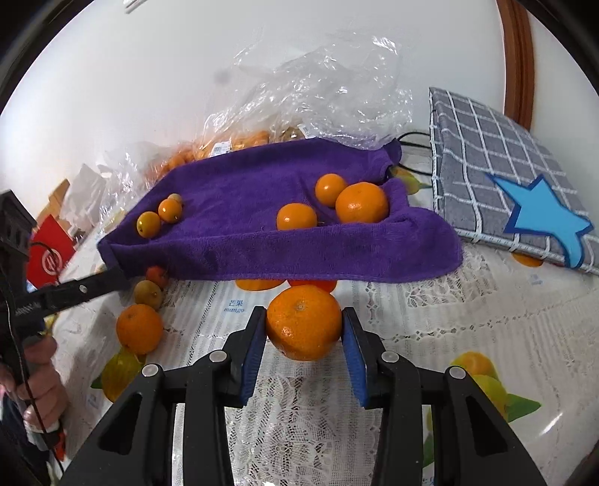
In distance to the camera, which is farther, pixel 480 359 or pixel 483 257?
pixel 483 257

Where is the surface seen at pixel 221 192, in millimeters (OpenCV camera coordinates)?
(-112, -83, 292)

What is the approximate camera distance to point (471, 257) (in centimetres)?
14.8

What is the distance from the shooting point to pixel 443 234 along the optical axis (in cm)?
14.0

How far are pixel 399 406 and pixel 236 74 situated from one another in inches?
21.18

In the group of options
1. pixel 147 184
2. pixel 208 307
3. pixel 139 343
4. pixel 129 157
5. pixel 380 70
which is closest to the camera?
pixel 139 343

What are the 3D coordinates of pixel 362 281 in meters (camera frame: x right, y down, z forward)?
(0.041, 0.019, 0.159)

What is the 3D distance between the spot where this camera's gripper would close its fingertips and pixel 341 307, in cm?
3.0

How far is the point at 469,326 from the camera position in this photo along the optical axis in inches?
4.52

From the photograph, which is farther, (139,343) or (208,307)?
(208,307)

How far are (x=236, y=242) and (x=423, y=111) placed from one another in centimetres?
47.1

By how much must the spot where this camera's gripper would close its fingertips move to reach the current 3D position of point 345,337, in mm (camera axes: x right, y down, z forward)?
(19, 3, -25)

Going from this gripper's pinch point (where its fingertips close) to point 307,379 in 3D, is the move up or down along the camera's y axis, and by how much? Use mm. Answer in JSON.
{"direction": "down", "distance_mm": 34}

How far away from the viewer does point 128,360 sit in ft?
0.44

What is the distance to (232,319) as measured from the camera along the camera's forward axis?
6.09 inches

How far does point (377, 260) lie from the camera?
0.15 meters

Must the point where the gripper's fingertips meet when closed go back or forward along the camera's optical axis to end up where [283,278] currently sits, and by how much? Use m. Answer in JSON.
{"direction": "forward", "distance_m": 0.042}

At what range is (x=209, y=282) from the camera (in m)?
0.18

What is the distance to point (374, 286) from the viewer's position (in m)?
0.15

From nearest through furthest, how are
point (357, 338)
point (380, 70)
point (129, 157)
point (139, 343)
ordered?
point (357, 338) < point (139, 343) < point (380, 70) < point (129, 157)

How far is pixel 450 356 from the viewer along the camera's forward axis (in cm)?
10.6

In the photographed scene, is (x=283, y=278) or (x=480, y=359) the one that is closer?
(x=480, y=359)

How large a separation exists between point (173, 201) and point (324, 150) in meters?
0.21

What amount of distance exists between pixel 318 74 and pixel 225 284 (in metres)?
0.34

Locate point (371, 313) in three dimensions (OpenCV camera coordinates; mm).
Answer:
(43, 38, 139)

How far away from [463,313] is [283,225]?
14.9 centimetres

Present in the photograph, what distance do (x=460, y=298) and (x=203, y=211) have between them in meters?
0.28
